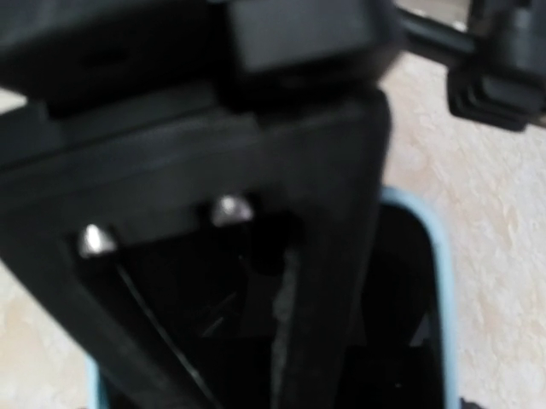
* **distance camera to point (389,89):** 14.1 in
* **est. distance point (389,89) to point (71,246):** 13.5 in
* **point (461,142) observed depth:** 14.5 in
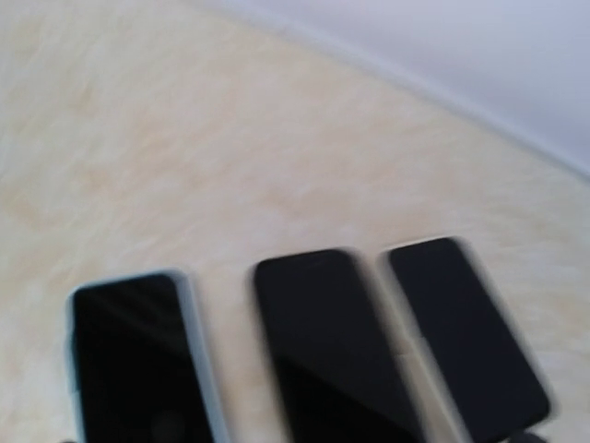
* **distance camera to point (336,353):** 10.6 in
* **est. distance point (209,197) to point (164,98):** 4.9 in
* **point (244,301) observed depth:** 11.6 in
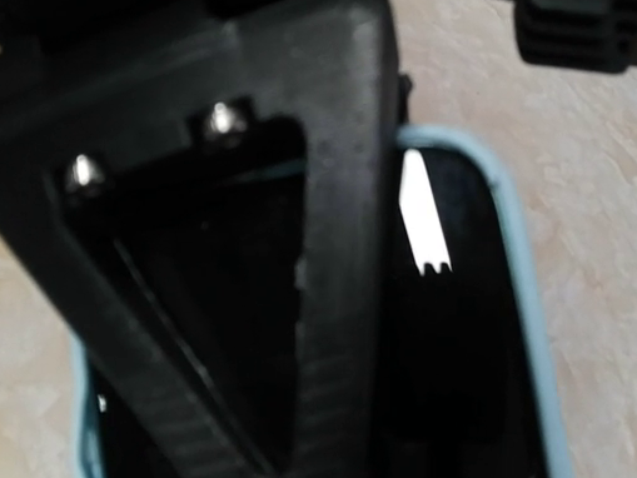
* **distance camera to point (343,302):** 3.2 in
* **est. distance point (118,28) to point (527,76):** 15.7 in
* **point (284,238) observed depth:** 3.8 in
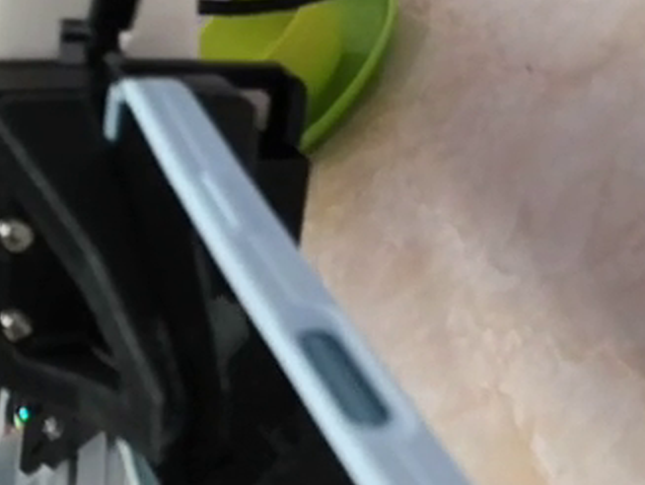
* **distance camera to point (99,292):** 6.8 in
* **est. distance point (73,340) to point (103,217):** 1.6 in
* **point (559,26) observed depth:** 17.2 in
